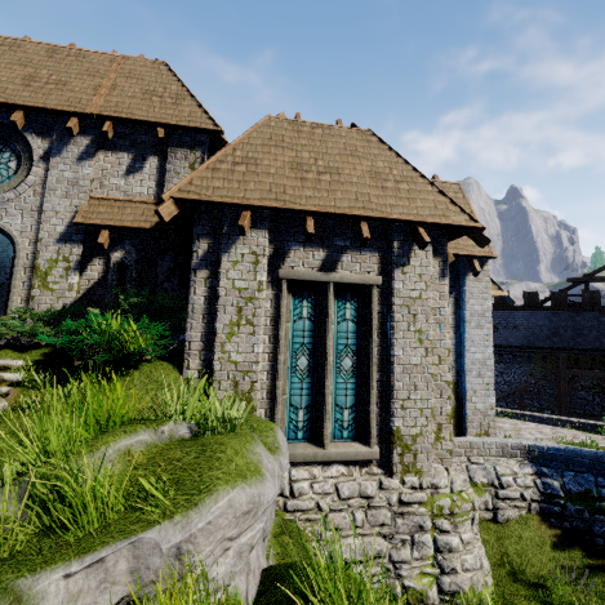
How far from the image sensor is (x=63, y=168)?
1109cm

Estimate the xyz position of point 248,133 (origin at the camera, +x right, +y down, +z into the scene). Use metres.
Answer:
(-1.36, -4.29, 10.17)

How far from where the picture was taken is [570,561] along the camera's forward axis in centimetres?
949

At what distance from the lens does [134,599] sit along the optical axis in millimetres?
3419

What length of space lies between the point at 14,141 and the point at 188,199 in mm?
6515

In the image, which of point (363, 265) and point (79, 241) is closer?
point (363, 265)

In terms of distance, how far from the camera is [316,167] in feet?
32.1

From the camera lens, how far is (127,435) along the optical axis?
4829 mm

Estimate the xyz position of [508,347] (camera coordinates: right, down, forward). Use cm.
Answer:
(1577, 335, 3113)

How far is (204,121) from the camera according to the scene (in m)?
11.7

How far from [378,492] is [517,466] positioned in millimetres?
4348

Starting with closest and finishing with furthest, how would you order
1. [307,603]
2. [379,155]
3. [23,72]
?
[307,603], [379,155], [23,72]

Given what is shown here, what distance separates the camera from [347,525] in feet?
27.9

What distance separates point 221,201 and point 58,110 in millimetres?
6112

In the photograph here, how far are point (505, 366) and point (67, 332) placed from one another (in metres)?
31.1

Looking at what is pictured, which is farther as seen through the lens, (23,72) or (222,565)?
(23,72)

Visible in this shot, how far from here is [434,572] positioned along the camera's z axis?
8675 mm

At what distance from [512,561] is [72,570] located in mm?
9774

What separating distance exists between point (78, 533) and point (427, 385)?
728cm

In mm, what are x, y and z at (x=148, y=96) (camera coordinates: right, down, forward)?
(-4526, -6134, 11954)

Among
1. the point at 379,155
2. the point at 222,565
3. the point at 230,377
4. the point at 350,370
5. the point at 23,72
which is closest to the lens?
the point at 222,565

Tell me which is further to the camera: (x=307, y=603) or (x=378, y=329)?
(x=378, y=329)

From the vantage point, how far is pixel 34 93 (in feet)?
36.4
